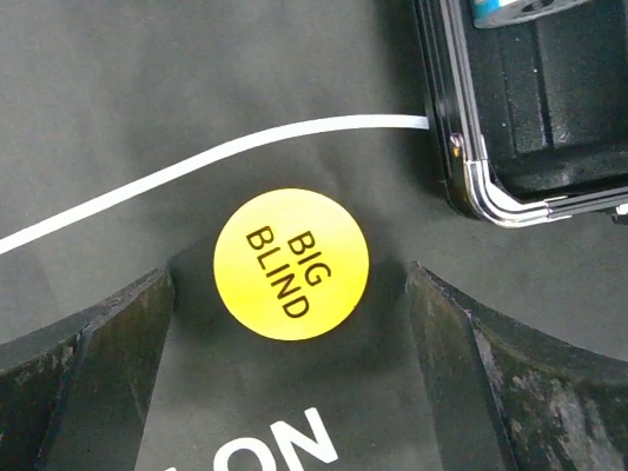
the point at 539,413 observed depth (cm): 7
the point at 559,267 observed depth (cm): 16
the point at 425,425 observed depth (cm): 17
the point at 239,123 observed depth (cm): 15
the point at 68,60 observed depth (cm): 14
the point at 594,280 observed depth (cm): 17
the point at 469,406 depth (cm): 10
